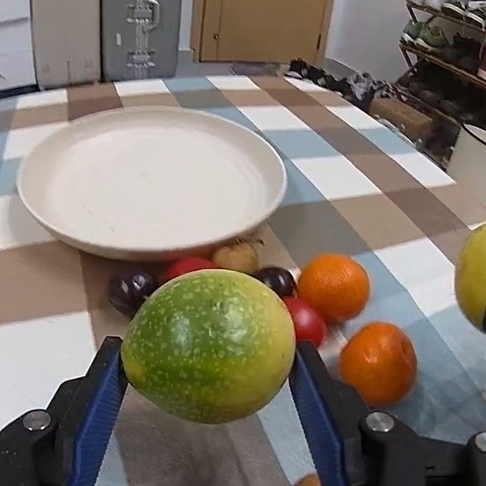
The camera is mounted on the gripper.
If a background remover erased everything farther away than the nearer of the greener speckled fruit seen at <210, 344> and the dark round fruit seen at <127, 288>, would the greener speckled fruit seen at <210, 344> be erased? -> no
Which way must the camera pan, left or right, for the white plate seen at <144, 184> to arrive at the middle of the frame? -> left
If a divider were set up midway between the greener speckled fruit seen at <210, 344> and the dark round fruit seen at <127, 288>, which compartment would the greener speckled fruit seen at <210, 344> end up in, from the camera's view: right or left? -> right
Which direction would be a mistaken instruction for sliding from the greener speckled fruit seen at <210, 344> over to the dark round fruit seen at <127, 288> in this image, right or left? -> right
